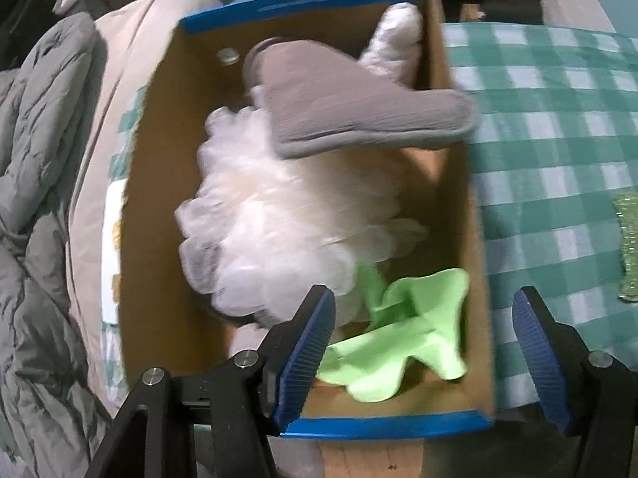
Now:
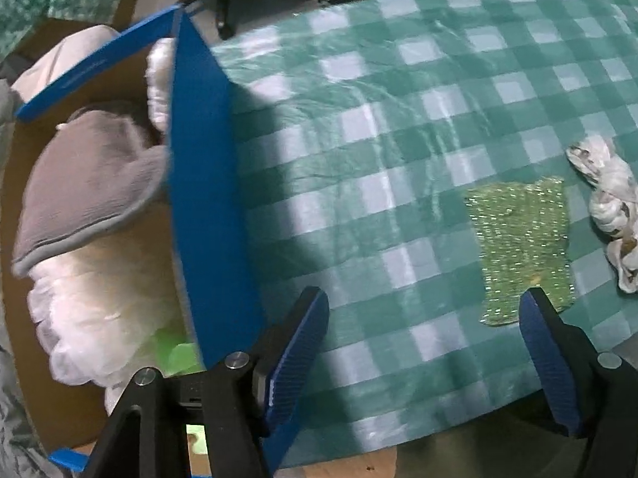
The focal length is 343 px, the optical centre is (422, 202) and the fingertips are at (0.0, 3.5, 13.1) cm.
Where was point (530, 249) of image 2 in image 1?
out of view
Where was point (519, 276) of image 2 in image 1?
out of view
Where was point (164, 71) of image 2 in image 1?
[406, 30]
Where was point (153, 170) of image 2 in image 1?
[470, 107]
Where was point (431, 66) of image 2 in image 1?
[590, 93]
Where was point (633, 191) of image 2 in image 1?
out of view
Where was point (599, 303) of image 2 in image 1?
out of view
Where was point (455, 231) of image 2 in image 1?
[605, 223]
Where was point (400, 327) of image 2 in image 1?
[562, 292]
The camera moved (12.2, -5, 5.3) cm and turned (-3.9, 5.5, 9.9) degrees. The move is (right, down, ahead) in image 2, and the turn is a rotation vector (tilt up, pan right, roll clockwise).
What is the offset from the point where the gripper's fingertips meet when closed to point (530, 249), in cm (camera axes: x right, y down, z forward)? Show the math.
In image 1: out of view, so can't triangulate
Depth ≈ 25.0 cm
Right of the camera ≈ 8.2 cm
Down from the camera ≈ 3.6 cm
From the fingertips = (right, down, depth) − fingertips = (8.2, 3.6, 25.0) − (0.0, 3.5, 13.1) = (8.2, 0.1, 11.9) cm
Is that point where the fingertips would close? no
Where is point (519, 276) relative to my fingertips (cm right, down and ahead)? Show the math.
In image 1: out of view, so can't triangulate
Depth ≈ 24.7 cm
Right of the camera ≈ 7.4 cm
Down from the camera ≈ 5.6 cm
From the fingertips = (right, down, depth) − fingertips = (7.4, 5.6, 24.7) − (0.0, 3.5, 13.1) = (7.4, 2.1, 11.6) cm
Is that point where the fingertips would close? no
